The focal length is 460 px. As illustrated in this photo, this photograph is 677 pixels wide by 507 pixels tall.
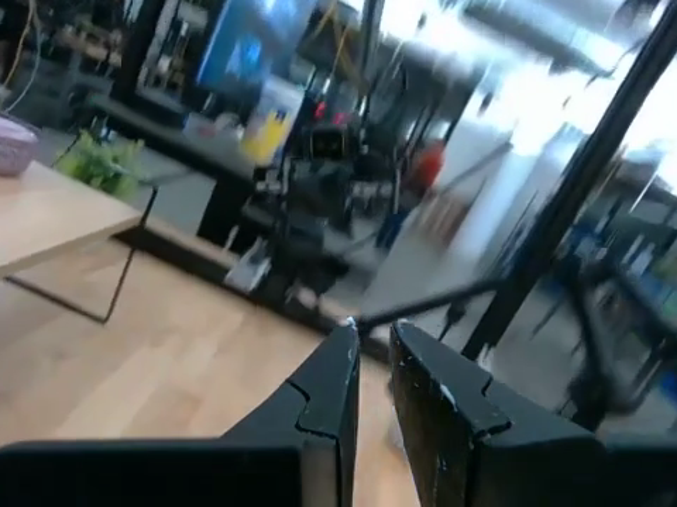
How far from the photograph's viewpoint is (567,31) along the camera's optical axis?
131.55 inches

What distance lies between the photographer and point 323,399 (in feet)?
0.222

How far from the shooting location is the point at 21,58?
3593mm

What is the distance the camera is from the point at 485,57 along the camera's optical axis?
11.264 feet

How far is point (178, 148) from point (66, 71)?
3470 millimetres

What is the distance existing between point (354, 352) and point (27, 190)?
44.3 cm

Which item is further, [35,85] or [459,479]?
[35,85]

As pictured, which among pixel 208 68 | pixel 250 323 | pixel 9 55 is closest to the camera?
pixel 250 323

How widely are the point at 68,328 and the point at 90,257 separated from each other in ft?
0.640

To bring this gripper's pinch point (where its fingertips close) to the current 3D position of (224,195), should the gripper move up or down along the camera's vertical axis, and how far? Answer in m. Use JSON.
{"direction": "up", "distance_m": 0.161}

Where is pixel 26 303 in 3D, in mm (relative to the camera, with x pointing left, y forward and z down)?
(351, 500, 56)

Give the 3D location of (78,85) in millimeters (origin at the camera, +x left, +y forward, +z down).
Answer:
(2182, 3758, -1411)

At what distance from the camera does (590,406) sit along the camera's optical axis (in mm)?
819

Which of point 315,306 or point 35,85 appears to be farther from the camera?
point 35,85

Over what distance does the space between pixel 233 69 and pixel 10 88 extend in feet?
11.676

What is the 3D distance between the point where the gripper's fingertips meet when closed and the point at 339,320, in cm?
72.6

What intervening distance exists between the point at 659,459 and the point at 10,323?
562 millimetres

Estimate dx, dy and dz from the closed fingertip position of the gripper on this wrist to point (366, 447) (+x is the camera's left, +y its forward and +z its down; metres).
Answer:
(-0.026, 0.448, 0.218)

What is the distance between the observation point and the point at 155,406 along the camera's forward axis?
0.453 meters

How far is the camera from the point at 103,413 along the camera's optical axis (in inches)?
16.20

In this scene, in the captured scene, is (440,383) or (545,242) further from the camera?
(545,242)

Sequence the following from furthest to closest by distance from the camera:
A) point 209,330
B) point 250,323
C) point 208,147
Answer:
point 208,147
point 250,323
point 209,330

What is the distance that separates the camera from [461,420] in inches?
2.49

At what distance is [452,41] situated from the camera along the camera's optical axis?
3395 millimetres

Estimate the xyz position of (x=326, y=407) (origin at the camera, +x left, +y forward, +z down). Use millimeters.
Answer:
(2, 65, 22)

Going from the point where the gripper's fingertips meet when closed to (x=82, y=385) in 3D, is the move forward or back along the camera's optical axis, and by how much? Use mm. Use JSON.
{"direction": "forward", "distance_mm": 320}

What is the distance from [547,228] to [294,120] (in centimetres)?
73.5
